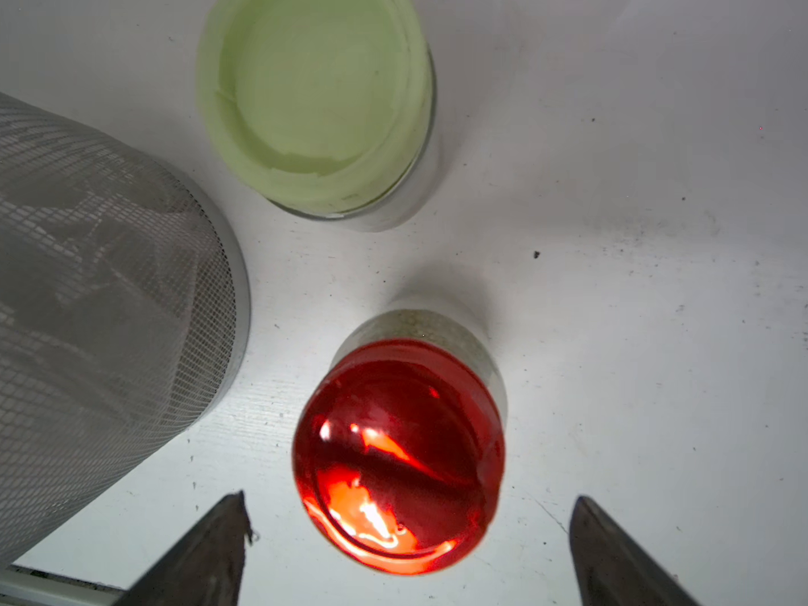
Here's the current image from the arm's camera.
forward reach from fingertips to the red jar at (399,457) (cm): 1.2
